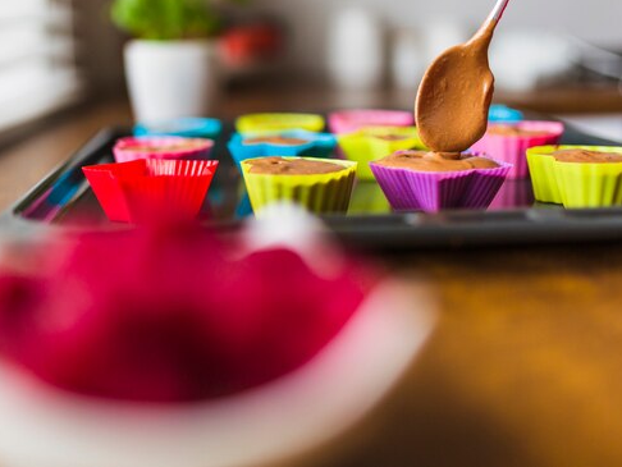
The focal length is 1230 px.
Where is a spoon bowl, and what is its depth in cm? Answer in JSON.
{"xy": [456, 96], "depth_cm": 70.4}
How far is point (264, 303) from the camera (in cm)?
44.3
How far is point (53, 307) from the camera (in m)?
0.438
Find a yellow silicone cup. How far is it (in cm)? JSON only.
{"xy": [588, 177], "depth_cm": 65.3}
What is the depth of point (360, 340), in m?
0.435
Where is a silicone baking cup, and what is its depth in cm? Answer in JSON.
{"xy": [440, 187], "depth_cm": 66.1}
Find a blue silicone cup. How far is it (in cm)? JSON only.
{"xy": [283, 150], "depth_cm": 77.1}
